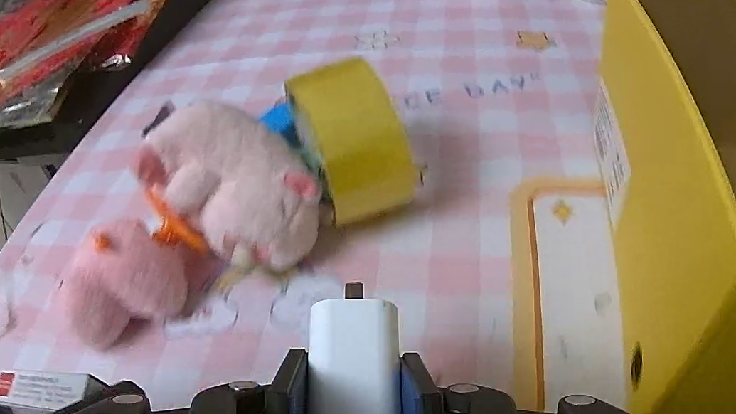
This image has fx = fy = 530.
Regardless of distance from the camera, is the yellow tape roll located at (347, 120) or the pink plush toy located at (217, 165) bigger?
Answer: The pink plush toy
Depth to the pink plush toy located at (217, 165), please. Roughly is fine.
Answer: Around 259 millimeters
Width across the yellow tape roll located at (347, 120), please. Roughly is fine.
Answer: Around 46 millimeters
Work out how far the yellow tape roll located at (347, 120) is from the camera's viewpoint. Roughly is fine.
Answer: Around 250 millimeters
Looking at the picture, what's the actual width of the pink plush toy located at (217, 165)? Roughly is fine.
Answer: Around 63 millimeters
how far apart the yellow tape roll located at (347, 120) and the pink plush toy located at (217, 165)
Roughly is fine.
Answer: Around 68 millimeters
